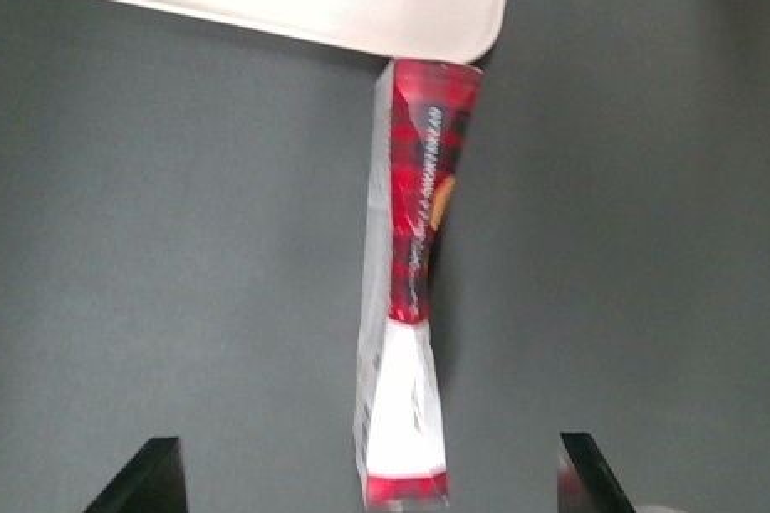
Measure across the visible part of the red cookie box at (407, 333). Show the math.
Actual size ≈ 20.8 cm
Endpoints: (393, 510), (430, 63)
Size in pixels = √((430 − 393)² + (510 − 63)²) = 449 px
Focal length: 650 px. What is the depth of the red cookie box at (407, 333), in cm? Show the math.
Distance from the camera = focal length × actual size ÷ size in pixels = 650 × 20.8 ÷ 449 = 30.1 cm
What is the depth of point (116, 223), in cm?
36.7
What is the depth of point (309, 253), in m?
0.389
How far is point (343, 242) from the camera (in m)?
0.392
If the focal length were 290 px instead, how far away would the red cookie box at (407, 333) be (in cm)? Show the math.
Distance from the camera = focal length × actual size ÷ size in pixels = 290 × 20.8 ÷ 449 = 13.4 cm
